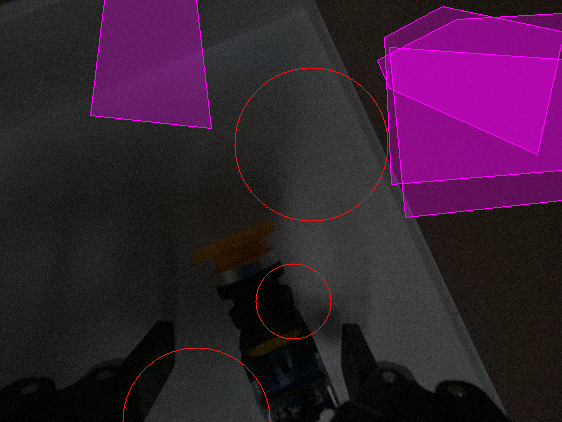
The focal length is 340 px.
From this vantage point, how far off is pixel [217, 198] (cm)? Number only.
17.3

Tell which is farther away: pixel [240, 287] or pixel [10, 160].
pixel [10, 160]

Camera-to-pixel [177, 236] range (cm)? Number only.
17.1

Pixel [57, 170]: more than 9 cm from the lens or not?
yep

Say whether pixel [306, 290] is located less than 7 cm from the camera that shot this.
nope

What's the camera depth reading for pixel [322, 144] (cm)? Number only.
17.7

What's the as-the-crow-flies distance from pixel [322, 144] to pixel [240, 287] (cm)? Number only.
8.6

